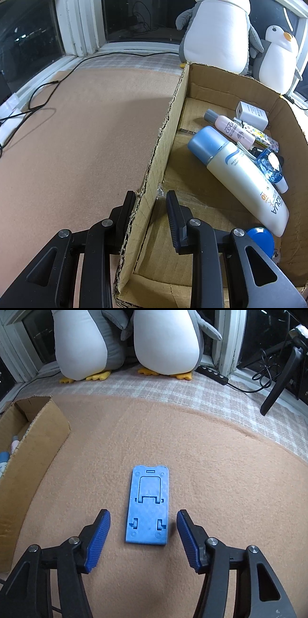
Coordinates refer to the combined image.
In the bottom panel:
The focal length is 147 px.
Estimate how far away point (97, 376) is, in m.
0.25
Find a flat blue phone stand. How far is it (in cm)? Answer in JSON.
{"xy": [148, 507], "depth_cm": 13.1}
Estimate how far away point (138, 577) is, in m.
0.11
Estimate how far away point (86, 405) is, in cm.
21.5
